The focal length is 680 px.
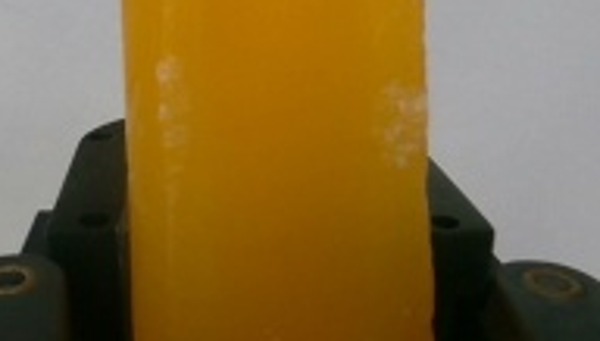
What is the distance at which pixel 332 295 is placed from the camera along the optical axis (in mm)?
76

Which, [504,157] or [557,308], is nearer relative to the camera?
[557,308]

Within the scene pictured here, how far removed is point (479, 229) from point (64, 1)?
0.155m

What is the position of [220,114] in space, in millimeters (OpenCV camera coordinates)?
(-9, -6, 73)

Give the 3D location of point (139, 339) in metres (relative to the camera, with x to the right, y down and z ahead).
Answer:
(-0.018, 0.019, 0.075)

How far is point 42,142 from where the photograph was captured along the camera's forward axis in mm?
192

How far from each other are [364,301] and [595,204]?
152 mm

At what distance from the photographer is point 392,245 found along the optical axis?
0.254 ft

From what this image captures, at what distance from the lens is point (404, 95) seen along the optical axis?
0.078 meters

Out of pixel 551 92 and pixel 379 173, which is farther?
pixel 551 92

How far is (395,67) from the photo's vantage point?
0.253 ft

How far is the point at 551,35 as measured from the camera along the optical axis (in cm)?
21.1

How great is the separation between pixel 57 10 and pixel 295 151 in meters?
0.148

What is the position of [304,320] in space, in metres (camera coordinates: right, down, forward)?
(0.000, 0.016, 0.075)

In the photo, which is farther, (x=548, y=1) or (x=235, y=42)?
(x=548, y=1)

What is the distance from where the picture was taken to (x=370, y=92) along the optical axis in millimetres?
76

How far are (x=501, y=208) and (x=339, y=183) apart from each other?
0.458 ft

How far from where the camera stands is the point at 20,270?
0.075 meters

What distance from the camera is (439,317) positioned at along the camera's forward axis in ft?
0.285

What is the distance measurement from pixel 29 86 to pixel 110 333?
0.133 m
